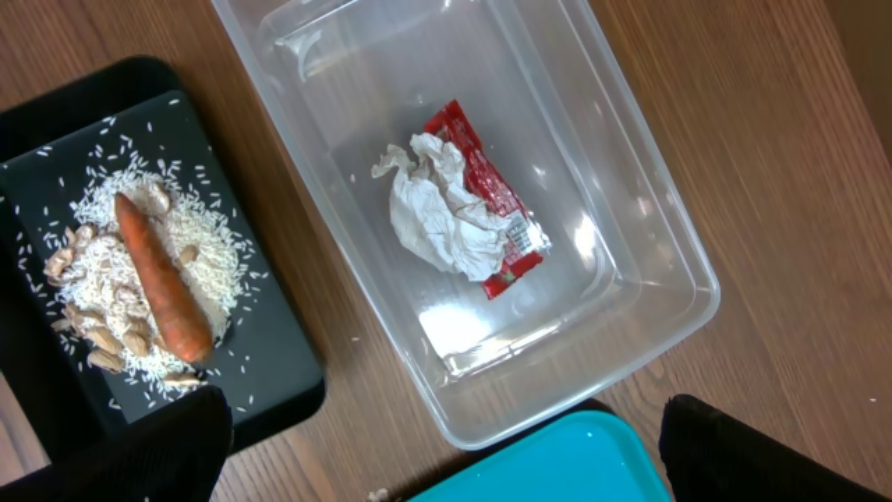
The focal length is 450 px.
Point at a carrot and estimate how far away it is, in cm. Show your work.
Pixel: (181, 320)
Opposite edges: (117, 194), (200, 359)
Apparent size = sqrt((200 - 117)**2 + (359 - 194)**2) = 185 px
Real size ~ 13.1 cm
Depth = focal length * real size / apparent size = 450 * 13.1 / 185 = 31.9 cm
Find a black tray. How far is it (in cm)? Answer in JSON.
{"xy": [131, 92], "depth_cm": 32.1}
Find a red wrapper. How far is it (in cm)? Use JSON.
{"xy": [527, 244], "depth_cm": 30.8}
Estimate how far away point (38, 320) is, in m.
0.327
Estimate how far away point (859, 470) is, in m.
0.396
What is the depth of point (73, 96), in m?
0.301
